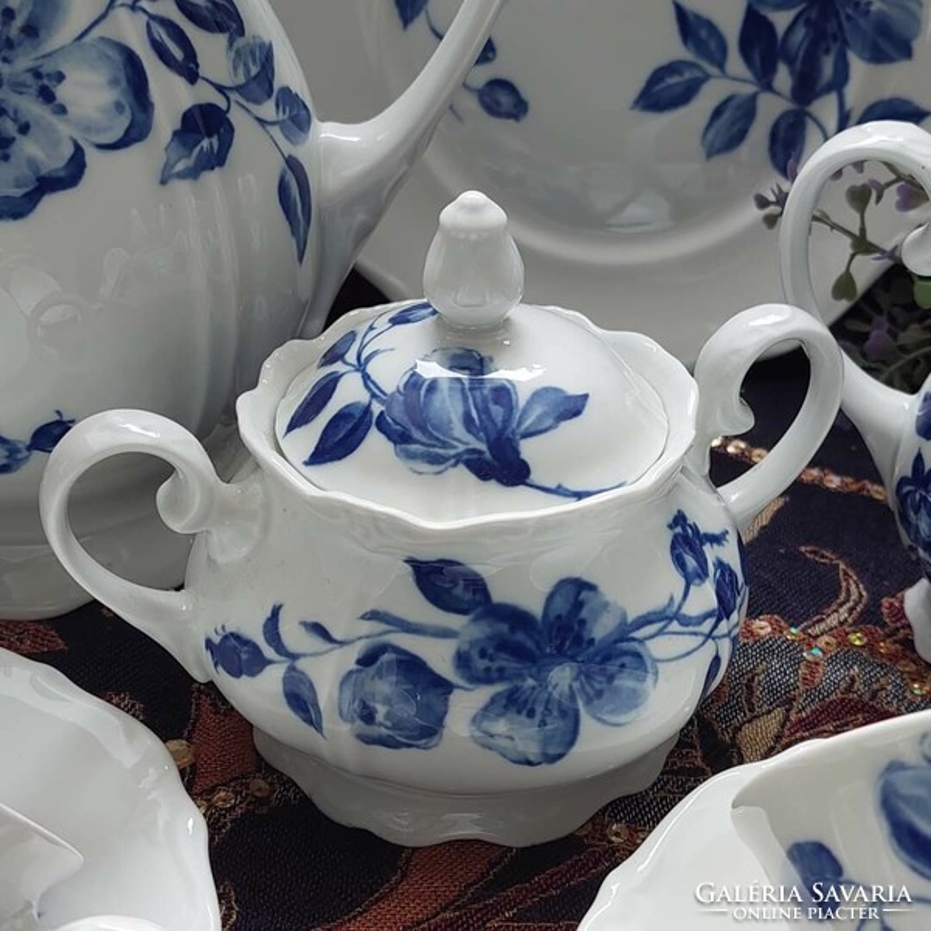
Measure longest side of the footed base of sugar bowl. Report lengths in centimeters. A rough figure will do. Format: JSON
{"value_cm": 8}
The curved scroll handle at (798, 264) — how long is it? Report lengths in centimeters. A rough figure will do. Format: JSON
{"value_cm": 8}
From where this photo was taken, how far away is the footed base of sugar bowl? Report lengths in centimeters. A rough figure will do. Format: JSON
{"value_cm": 45}
How far away does the curved scroll handle at (798, 264) sit from the point where this was shot? Report lengths in centimeters. A rough figure will do. Format: JSON
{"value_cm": 50}
